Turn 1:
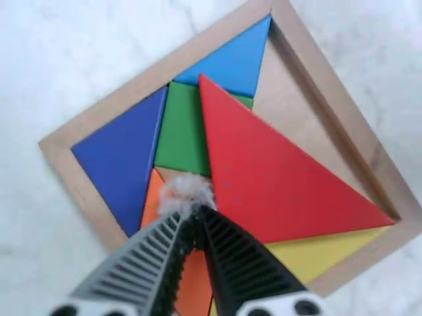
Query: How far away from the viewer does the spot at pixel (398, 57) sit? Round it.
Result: ~5 inches
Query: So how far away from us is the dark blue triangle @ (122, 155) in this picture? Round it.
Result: ~5 inches
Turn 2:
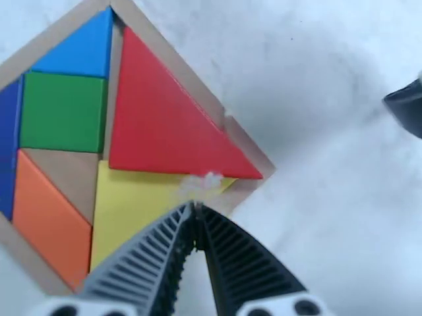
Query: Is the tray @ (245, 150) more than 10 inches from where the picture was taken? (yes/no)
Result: No
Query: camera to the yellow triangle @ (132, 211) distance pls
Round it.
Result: ~5 inches
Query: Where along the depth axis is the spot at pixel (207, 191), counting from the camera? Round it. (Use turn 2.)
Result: ~6 inches
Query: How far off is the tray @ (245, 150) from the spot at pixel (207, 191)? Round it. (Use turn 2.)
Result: ~1 inch
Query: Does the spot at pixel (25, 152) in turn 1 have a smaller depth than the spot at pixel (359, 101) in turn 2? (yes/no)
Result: Yes
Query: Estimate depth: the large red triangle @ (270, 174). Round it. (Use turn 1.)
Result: ~5 inches
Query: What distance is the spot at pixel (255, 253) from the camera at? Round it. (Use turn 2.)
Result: ~4 inches
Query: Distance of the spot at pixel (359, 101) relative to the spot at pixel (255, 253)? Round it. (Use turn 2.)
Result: ~4 inches
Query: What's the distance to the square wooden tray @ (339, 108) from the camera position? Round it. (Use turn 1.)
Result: ~5 inches
